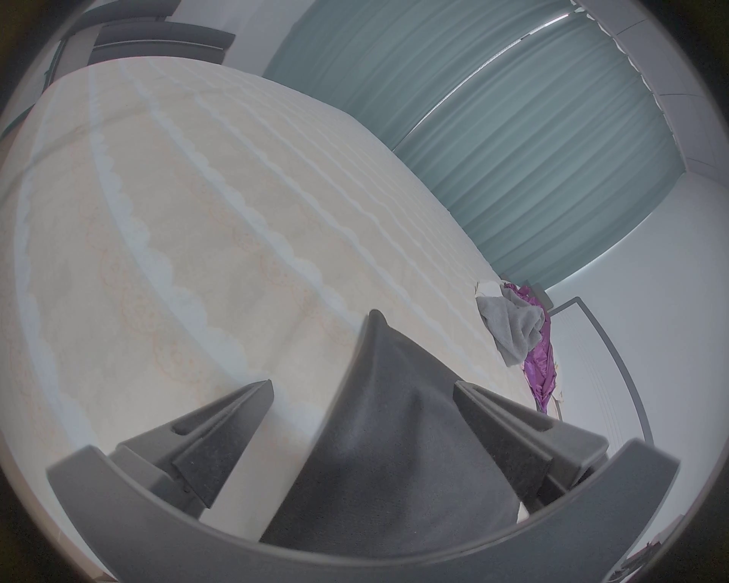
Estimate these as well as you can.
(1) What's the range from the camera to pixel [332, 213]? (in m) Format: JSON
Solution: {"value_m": 0.200}
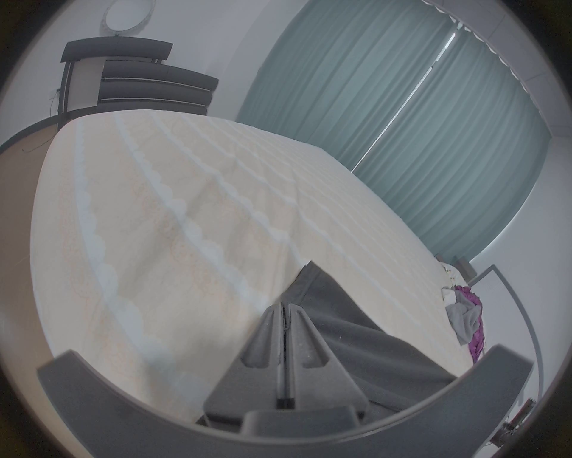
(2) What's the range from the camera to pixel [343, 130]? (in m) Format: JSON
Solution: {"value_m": 1.302}
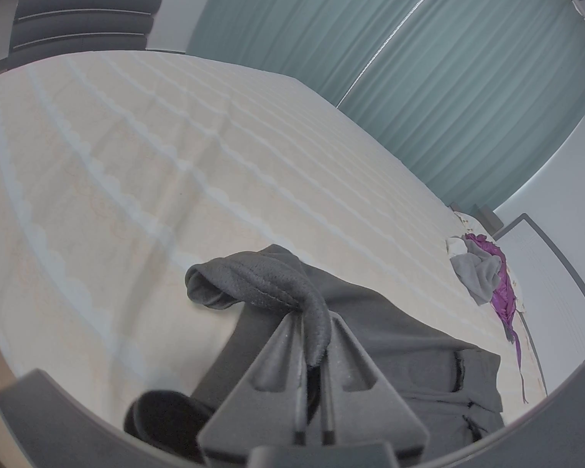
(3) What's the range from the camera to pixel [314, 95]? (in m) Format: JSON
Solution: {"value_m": 0.995}
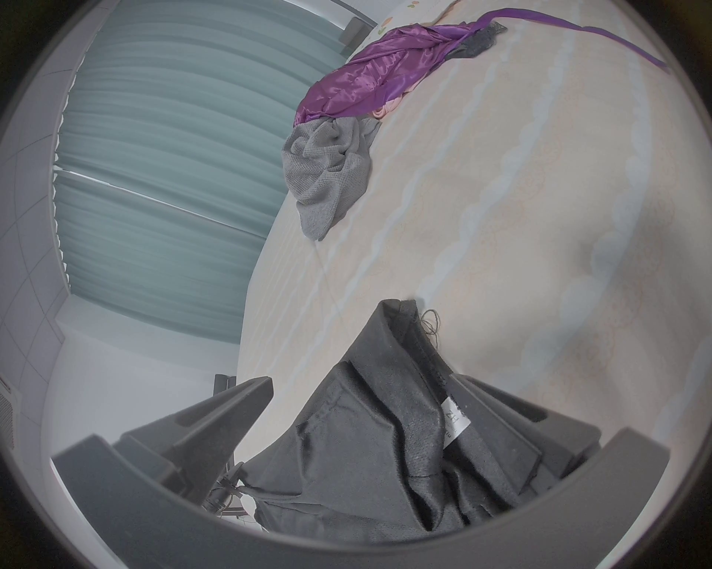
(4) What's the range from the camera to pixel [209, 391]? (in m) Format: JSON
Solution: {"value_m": 1.683}
